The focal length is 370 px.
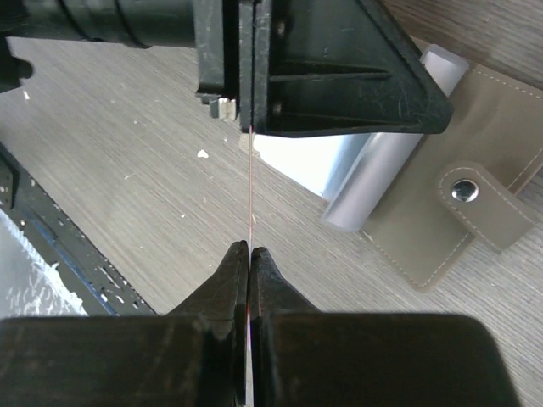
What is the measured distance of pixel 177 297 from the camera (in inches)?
13.96

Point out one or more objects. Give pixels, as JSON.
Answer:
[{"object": "snap strap", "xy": [479, 203]}, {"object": "credit card", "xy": [250, 195]}]

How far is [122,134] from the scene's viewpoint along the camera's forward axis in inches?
13.33

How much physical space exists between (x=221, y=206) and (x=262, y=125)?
157 mm

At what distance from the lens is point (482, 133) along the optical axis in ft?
0.573

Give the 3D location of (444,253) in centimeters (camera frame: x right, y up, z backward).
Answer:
(9.5, -2.7, -20.5)

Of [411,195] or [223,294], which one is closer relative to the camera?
[223,294]

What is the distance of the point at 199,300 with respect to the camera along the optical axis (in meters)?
0.087

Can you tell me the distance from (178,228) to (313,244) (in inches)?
5.30

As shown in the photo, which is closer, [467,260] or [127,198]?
[467,260]

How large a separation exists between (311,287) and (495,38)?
18.1cm

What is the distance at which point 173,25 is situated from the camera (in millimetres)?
141

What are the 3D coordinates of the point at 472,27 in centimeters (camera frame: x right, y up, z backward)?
(9.5, 8.4, -17.7)

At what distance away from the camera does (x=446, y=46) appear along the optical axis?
18.5 cm

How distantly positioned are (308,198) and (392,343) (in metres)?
0.217

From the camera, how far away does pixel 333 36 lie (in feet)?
0.446

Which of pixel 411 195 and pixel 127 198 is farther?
pixel 127 198

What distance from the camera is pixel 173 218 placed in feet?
1.078
